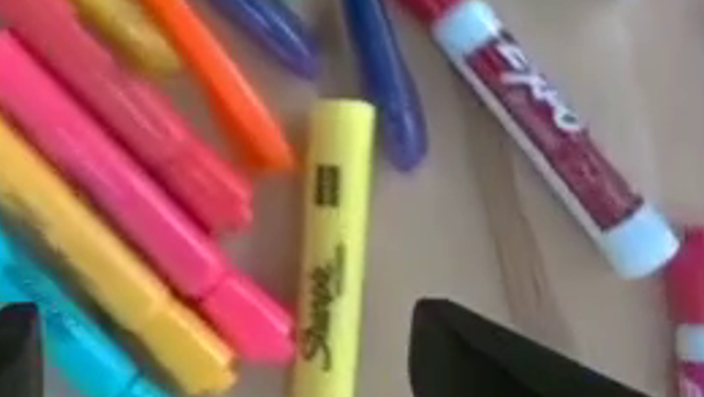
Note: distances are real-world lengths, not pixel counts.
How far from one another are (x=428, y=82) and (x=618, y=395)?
0.639ft

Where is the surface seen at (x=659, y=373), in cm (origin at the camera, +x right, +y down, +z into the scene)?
(8.8, 5.2, 28.7)

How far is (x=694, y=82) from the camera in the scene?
29.6 centimetres

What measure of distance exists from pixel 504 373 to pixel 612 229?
192 mm

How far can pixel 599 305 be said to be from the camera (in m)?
0.28

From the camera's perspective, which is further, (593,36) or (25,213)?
(593,36)

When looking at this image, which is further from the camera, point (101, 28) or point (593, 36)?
point (593, 36)

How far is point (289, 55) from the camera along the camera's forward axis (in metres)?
0.26

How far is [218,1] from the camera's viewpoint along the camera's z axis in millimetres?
257

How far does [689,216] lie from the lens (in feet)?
0.96

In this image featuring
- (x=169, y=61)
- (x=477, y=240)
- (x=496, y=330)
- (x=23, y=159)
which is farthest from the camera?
(x=477, y=240)

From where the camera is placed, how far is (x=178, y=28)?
251 millimetres

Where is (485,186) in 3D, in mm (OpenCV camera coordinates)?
(38, -4, 278)

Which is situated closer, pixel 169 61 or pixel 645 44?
pixel 169 61

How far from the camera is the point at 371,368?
0.27 m

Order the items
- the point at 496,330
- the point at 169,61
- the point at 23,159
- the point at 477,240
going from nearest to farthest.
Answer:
the point at 496,330 < the point at 23,159 < the point at 169,61 < the point at 477,240

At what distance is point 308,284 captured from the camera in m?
0.25

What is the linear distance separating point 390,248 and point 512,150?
48 mm

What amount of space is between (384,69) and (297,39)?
27 mm

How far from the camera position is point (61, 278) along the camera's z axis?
0.786 ft

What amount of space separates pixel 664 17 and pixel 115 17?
0.548ft

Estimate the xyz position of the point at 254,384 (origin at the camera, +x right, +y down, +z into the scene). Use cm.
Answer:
(-2.9, 5.4, 25.7)

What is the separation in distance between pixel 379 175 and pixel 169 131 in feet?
0.21
